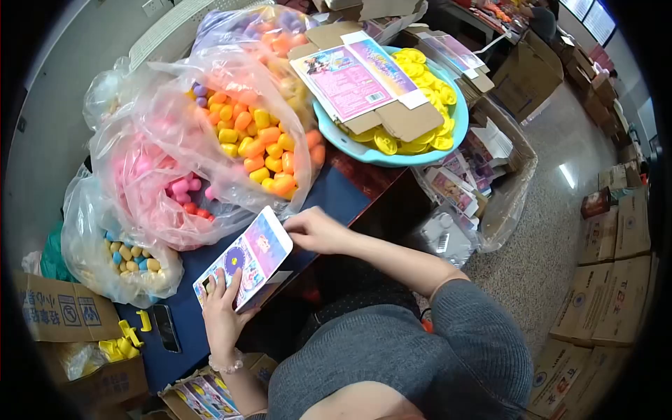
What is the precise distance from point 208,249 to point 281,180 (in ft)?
0.879

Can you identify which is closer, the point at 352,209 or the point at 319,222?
the point at 319,222

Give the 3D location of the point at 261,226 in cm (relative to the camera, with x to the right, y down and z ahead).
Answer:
(-13.6, 4.5, 38.5)

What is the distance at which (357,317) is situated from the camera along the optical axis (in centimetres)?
29.3

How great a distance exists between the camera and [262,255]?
35.6 cm

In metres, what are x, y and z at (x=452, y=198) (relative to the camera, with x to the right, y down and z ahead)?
(0.438, -0.012, 0.726)

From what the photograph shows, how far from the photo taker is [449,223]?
583mm

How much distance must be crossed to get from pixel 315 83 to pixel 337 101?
0.196ft

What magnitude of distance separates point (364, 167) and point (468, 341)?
1.358ft

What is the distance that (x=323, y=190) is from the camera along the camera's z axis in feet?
1.616

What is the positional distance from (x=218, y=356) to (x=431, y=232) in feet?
1.983

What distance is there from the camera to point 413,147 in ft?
1.227

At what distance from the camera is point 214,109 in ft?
1.456

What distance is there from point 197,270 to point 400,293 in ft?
1.703

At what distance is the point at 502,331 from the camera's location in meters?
0.140

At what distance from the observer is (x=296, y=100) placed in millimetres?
406

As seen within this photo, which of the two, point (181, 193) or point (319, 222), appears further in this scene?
point (181, 193)

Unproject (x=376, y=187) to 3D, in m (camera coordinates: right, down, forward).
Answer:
(0.096, -0.033, 0.489)

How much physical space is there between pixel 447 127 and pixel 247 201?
42.5 centimetres

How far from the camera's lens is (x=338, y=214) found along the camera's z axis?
18.60 inches
